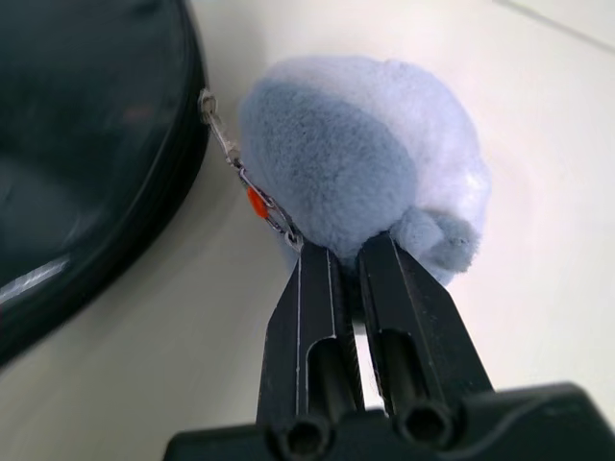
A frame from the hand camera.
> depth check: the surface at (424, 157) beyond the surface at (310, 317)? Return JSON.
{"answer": true}
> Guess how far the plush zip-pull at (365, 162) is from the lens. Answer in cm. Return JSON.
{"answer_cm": 8.1}
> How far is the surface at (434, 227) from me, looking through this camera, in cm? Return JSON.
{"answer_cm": 8.5}
